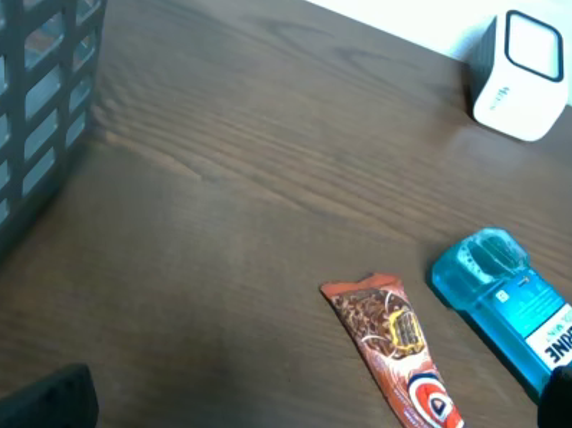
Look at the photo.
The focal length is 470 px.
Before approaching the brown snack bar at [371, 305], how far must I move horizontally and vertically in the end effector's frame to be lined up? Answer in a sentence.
The alignment correction needed for the brown snack bar at [371, 305] in gripper coordinates is 3.3 centimetres to the right and 8.6 centimetres down.

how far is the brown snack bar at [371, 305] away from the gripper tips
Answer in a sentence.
The distance separating the brown snack bar at [371, 305] from the fingertips is 17.7 centimetres.

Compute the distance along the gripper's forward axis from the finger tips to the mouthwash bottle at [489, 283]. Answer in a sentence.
Counting only the direction the gripper points, the mouthwash bottle at [489, 283] is ahead of the jaw tips by 17.6 centimetres.

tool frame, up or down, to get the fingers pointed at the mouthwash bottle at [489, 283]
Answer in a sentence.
In the gripper's own frame, pointing straight at the mouthwash bottle at [489, 283] requires the gripper to move down.

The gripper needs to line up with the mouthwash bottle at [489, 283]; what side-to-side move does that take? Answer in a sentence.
The side-to-side move that centers the gripper on the mouthwash bottle at [489, 283] is 10.9 centimetres to the right.

